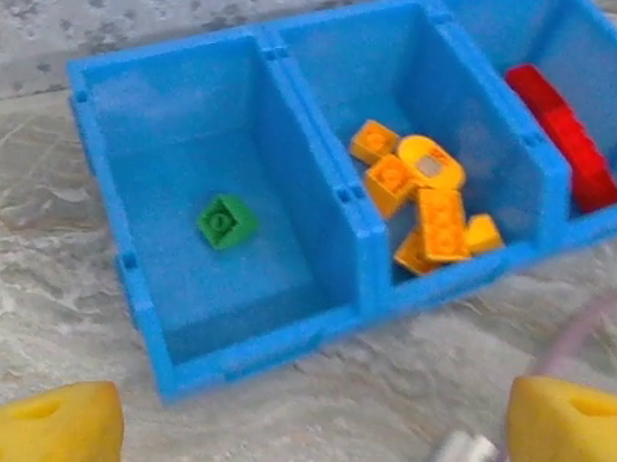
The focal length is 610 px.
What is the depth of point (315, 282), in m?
0.481
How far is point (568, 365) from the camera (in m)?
0.474
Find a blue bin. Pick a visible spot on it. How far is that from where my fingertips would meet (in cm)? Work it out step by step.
Where the fingertips would meet: pixel (312, 412), depth ≈ 9.3 cm
Blue bin: pixel (250, 346), depth ≈ 39.6 cm
Ahead = object depth − fingertip depth = 39.6 − 9.3 = 30.3 cm
Right of the fingertips ≈ -3.6 cm
Down from the fingertips ≈ 7.1 cm
Straight-line distance = √(ahead² + right² + down²) = √(30.3² + (-3.6)² + 7.1²) = 31.3 cm
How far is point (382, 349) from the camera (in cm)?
46.4
